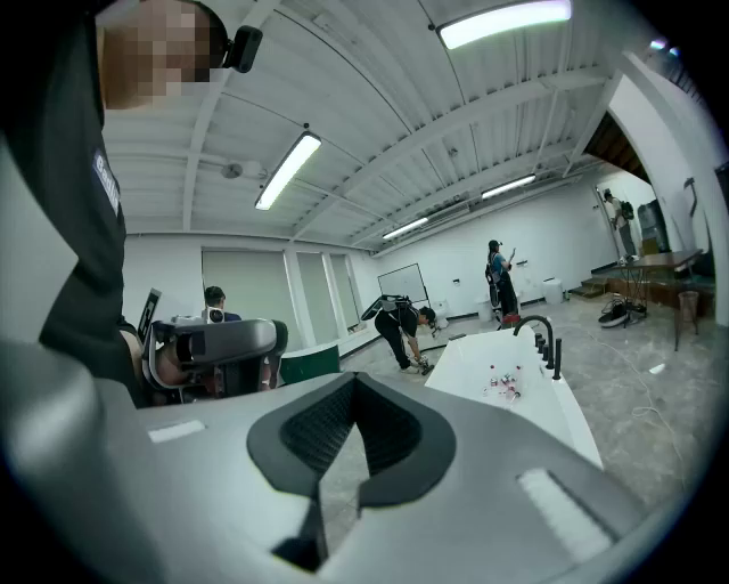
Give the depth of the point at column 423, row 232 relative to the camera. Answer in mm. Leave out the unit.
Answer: 4573
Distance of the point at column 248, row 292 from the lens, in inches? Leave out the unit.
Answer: 110
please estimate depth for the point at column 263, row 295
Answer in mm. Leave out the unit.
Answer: 2994
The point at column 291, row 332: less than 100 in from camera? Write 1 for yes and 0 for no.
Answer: 0
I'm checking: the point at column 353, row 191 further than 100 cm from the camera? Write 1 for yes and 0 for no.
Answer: 1
